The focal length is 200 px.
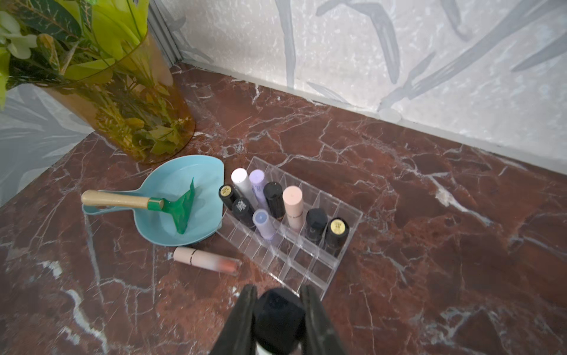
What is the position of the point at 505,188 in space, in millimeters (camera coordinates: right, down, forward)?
(311, 13, 271)

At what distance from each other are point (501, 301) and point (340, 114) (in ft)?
1.028

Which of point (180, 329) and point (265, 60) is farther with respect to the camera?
point (265, 60)

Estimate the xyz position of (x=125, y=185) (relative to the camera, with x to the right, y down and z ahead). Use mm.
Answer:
(-278, 11, 366)

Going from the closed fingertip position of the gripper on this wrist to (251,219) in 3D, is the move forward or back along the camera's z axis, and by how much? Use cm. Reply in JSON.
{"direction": "forward", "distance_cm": 13.1}

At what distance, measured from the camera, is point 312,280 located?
0.800 ft

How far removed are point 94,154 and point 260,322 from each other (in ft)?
1.724

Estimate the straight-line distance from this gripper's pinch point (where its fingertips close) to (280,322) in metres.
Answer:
0.024

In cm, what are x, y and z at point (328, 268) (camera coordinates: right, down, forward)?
(6.4, 10.3, 24.7)

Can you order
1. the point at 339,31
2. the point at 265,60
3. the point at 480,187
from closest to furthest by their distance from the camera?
the point at 480,187
the point at 339,31
the point at 265,60

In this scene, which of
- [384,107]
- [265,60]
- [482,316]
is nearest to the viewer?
[482,316]

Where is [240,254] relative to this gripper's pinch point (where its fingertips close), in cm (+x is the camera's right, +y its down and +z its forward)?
(-5.1, 4.6, 17.9)

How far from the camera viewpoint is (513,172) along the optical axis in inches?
11.00

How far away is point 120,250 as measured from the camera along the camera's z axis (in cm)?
30.3

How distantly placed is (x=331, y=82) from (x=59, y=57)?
1.314 feet

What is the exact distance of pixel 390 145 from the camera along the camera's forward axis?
1.080ft

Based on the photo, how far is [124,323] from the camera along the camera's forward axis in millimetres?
253

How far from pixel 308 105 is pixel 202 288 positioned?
34.6cm

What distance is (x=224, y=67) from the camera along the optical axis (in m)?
0.539

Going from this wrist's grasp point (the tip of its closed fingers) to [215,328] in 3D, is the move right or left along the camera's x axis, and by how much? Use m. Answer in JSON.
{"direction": "left", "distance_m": 0.074}

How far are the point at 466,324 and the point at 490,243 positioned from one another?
9.9cm

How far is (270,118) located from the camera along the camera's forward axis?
0.400 meters

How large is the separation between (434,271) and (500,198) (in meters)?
0.140

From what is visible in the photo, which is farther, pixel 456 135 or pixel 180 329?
pixel 456 135

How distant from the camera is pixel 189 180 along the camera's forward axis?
34.7cm

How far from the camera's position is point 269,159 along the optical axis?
0.350m
